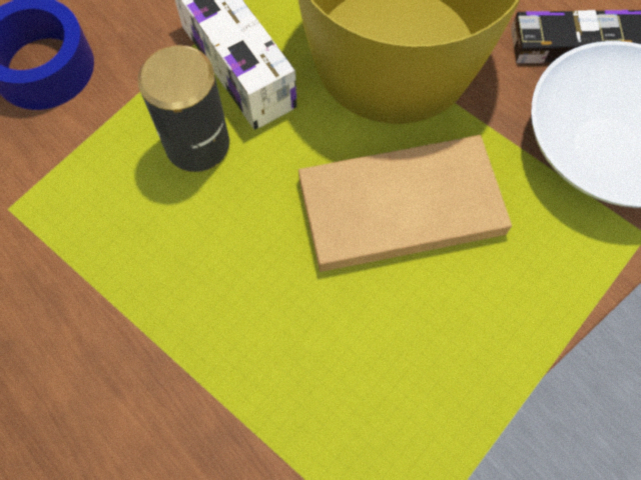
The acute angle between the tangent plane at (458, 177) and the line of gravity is 90 deg.
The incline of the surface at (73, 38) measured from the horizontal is 1 deg.
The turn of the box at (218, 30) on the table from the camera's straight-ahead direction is 32 deg.
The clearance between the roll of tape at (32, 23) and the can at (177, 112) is 4.3 in.
